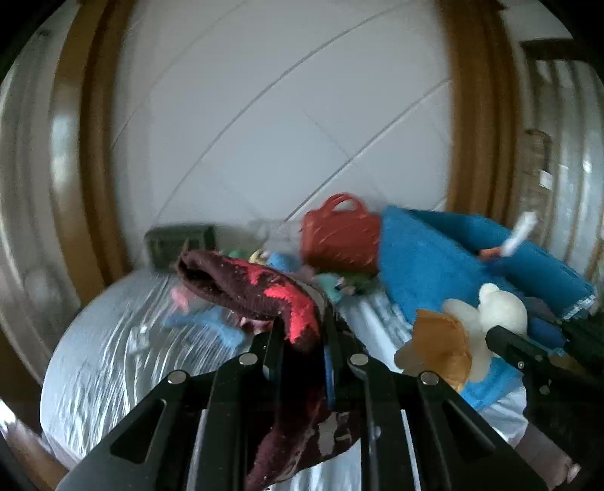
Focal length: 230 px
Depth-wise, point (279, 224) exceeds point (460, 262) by 581 mm.
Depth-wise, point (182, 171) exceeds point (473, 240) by 105 mm.
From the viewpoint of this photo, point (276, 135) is 766 mm away.
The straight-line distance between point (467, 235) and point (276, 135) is 799 mm.
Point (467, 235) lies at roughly 702 mm from the camera.
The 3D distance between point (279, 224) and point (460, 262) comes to 693 mm.
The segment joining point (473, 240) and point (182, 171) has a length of 1127 mm.
